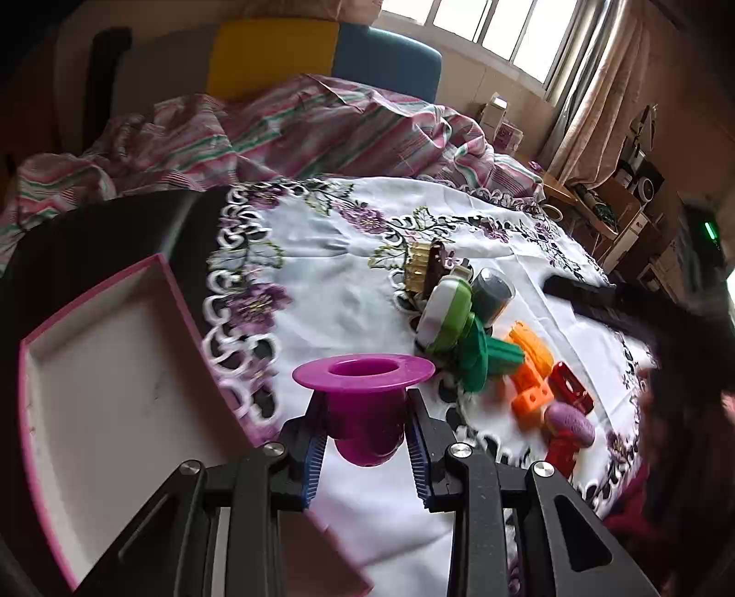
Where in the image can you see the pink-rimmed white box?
(110,368)

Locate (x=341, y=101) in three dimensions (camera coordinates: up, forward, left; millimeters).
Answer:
(523, 520, 55)

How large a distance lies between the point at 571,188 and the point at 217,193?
1831mm

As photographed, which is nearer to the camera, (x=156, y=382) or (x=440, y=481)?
(x=440, y=481)

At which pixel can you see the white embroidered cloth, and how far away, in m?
[331, 294], 0.269 m

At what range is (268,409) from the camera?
186 mm

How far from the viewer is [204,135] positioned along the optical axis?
42.7 centimetres

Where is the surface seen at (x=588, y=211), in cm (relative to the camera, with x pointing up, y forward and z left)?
(65.7, 119.2, -133.3)

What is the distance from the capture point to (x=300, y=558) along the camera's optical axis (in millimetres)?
125

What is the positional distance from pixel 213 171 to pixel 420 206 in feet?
1.317

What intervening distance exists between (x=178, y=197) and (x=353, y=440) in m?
0.423

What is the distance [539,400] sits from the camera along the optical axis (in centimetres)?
22.8

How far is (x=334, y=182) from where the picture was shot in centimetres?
40.2

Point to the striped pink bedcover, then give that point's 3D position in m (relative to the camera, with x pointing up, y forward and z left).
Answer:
[299, 124], at (0.438, 0.506, 0.146)

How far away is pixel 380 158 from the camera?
511 mm

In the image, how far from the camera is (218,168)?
0.443 m

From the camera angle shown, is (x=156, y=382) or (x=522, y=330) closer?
(x=156, y=382)

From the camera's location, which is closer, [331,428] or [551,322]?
[331,428]

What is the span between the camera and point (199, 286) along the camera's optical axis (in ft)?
0.766

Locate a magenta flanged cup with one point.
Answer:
(363, 395)

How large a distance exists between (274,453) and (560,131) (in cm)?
192.9
